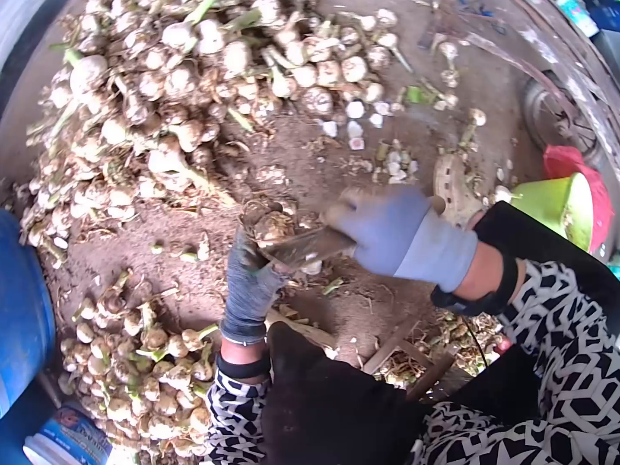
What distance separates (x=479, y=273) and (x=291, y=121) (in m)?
0.470

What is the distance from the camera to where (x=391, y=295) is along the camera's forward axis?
60.8cm

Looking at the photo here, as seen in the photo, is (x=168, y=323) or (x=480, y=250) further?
(x=168, y=323)

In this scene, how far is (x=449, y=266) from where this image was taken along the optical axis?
0.220 m

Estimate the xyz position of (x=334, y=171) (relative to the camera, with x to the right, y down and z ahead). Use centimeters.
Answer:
(5.3, -13.1, 55.9)

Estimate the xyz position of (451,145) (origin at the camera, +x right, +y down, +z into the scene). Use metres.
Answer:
(0.372, -0.229, 0.606)

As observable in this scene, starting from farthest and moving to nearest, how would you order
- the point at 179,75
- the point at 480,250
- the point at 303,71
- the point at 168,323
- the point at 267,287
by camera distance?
the point at 168,323, the point at 303,71, the point at 179,75, the point at 267,287, the point at 480,250

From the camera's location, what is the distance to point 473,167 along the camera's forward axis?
0.627m

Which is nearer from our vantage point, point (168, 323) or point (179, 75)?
point (179, 75)

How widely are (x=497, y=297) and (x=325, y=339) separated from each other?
409mm

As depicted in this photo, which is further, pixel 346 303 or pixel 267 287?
pixel 346 303

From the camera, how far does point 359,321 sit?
0.608m

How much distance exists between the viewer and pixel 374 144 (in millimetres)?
566

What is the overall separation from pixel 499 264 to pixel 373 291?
0.412 m

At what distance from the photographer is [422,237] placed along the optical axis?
0.736ft

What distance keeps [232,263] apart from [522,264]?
0.320m

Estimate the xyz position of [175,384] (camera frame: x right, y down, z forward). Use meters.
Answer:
(-0.280, 0.316, 0.439)

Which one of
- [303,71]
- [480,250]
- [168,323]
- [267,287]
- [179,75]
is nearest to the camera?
[480,250]

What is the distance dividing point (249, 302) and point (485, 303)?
25.3 cm

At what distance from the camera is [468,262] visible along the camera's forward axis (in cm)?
21.5

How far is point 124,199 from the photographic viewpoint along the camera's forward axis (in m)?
0.399

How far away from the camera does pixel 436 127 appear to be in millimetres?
593

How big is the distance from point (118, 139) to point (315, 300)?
0.501 m
